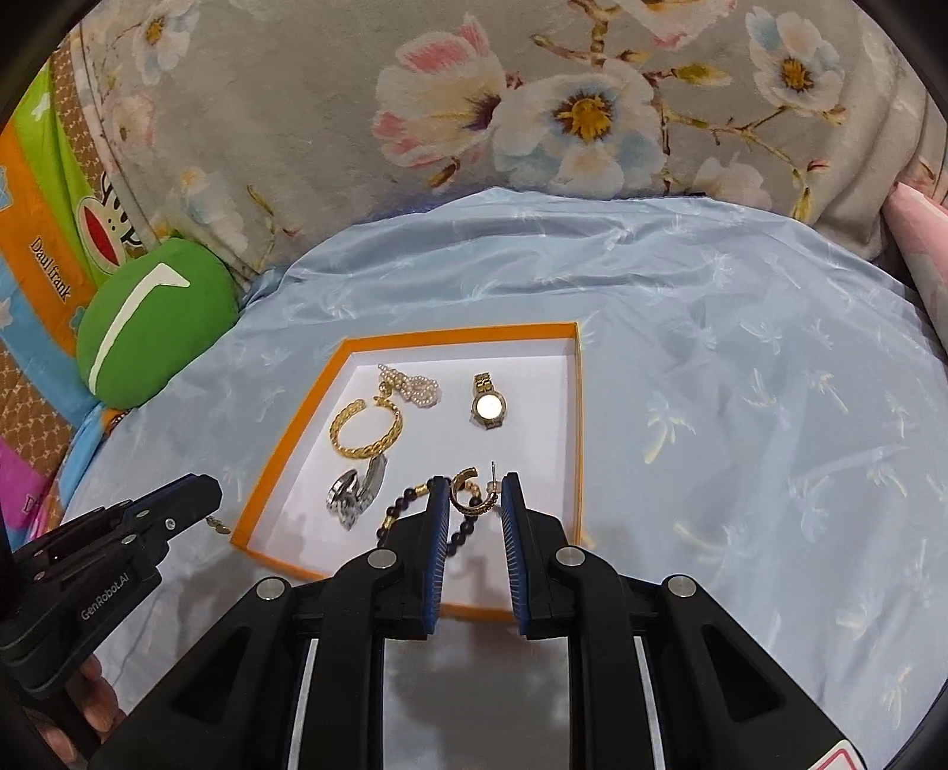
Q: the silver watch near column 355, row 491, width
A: About 2.6 cm.
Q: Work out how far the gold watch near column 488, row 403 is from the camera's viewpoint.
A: About 25.0 cm.
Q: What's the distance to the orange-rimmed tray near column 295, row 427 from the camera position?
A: About 25.6 cm.
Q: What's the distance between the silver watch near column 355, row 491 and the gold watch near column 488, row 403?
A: About 10.7 cm.
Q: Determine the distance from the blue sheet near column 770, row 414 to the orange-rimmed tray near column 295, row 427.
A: About 34.6 cm.
